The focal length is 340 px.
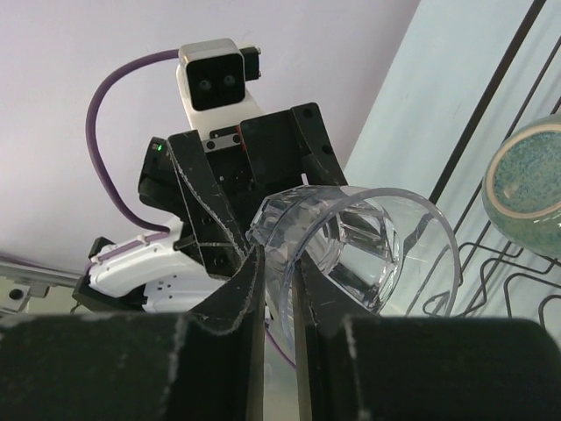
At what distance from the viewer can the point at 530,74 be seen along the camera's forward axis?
38.4cm

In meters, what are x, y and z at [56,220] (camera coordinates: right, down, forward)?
(-0.487, 0.017, 0.724)

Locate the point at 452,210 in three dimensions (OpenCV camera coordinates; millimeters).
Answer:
(216, -2, 437)

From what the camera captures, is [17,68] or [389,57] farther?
[389,57]

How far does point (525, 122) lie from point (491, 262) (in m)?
0.16

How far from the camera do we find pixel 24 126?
2.111 ft

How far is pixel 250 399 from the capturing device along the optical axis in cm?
7.2

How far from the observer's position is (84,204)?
0.72 metres

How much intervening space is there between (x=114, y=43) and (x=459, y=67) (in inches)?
23.27

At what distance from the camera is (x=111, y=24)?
2.004 feet

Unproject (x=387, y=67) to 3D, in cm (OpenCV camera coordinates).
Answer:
(22.7, -31.8, 74.8)

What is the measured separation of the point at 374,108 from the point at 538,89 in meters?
0.34

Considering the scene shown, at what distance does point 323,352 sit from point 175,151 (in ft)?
0.66

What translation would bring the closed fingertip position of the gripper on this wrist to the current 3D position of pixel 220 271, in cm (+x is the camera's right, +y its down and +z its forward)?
(-4.3, 2.3, 8.5)

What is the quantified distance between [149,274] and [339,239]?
0.34m

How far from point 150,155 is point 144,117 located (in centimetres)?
43.8

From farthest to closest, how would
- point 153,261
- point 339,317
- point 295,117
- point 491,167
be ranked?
point 153,261 → point 491,167 → point 295,117 → point 339,317

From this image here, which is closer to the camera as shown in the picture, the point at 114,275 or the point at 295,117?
the point at 295,117

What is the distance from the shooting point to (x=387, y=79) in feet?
2.23

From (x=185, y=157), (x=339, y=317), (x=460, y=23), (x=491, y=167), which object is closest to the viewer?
(x=339, y=317)

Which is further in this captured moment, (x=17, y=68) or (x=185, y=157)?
(x=17, y=68)

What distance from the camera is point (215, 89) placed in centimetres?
25.3

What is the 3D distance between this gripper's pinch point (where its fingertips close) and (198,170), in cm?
9.8

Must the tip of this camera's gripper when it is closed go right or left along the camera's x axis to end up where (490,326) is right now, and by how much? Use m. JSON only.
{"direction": "right", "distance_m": 0.021}

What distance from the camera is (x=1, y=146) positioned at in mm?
648

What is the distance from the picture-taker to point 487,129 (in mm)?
417

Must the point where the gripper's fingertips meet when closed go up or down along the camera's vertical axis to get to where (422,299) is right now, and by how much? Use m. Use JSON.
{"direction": "down", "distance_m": 0.022}
